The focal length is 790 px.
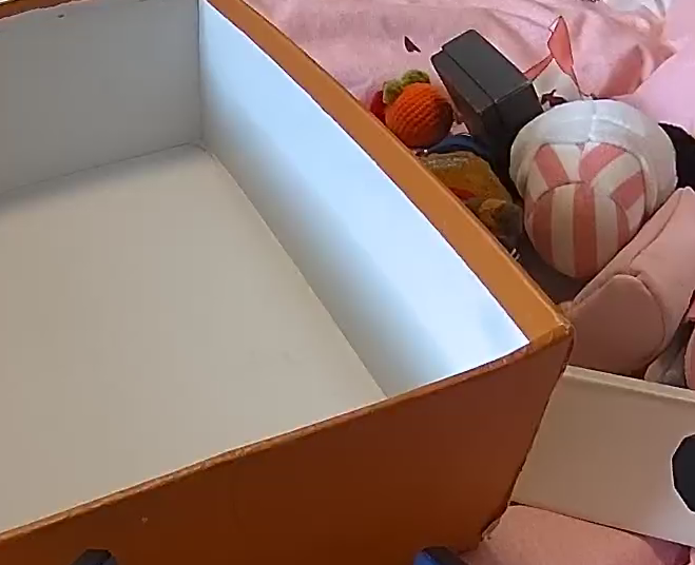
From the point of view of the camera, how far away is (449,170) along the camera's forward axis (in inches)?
15.33

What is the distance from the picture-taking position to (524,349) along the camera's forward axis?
8.30 inches

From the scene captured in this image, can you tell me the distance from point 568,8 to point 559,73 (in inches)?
2.78

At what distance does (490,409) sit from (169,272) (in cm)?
21.4

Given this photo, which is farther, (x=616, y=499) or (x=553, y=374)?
(x=616, y=499)

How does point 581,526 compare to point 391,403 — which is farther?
point 581,526

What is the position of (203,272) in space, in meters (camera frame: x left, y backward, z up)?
(0.071, -0.385, 0.005)

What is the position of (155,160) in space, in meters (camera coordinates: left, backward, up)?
(0.110, -0.446, 0.072)

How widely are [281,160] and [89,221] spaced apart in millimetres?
113

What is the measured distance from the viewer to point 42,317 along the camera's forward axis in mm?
355

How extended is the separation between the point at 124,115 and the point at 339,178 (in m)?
0.169

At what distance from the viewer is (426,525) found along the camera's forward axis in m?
0.248

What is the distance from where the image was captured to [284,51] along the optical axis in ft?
1.117

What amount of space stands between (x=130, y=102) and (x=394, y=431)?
0.975 feet

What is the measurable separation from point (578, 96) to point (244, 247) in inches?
11.08

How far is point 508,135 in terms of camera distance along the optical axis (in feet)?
1.356

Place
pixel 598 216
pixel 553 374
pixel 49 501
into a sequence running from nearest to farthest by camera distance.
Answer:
pixel 553 374, pixel 49 501, pixel 598 216

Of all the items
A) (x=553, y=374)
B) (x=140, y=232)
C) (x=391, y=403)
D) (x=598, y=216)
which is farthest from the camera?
(x=140, y=232)

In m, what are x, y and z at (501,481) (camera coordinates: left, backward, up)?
(-0.051, -0.250, -0.064)

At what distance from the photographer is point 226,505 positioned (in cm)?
18.7

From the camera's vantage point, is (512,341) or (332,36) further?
(332,36)

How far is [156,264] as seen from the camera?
38.7 centimetres

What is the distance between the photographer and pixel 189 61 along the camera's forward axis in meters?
0.427
